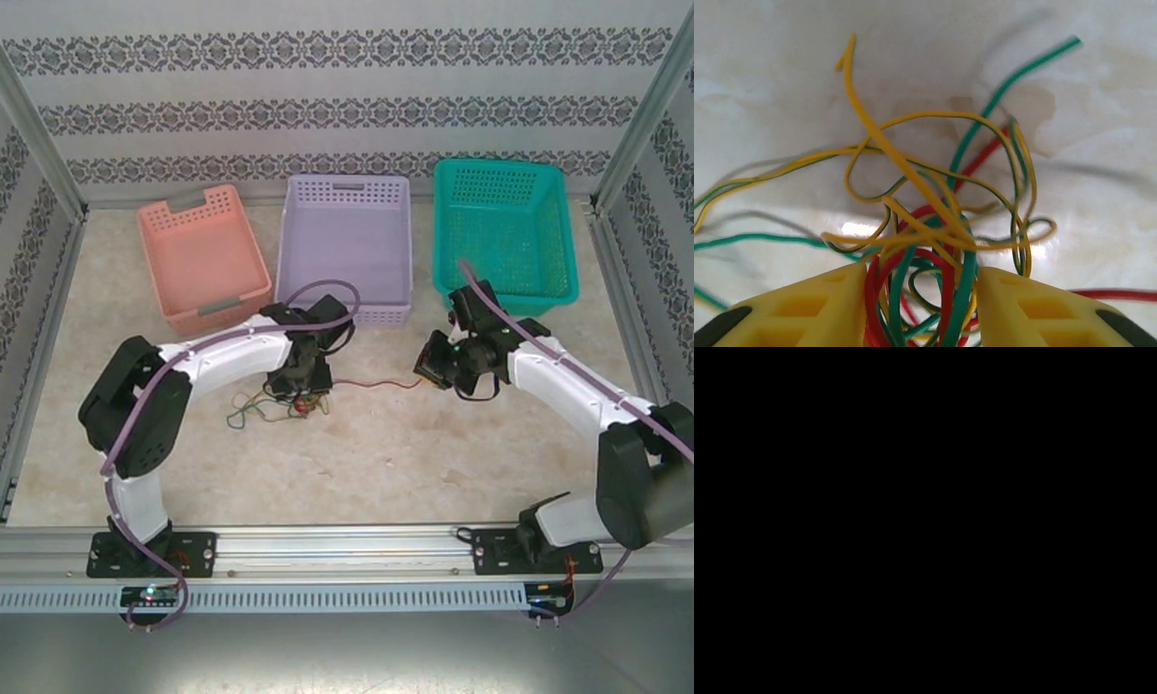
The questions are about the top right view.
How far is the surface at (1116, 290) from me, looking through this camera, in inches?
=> 5.1 inches
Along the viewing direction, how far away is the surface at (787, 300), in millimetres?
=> 69 millimetres
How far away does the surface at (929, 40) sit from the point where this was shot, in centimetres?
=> 9.8 centimetres
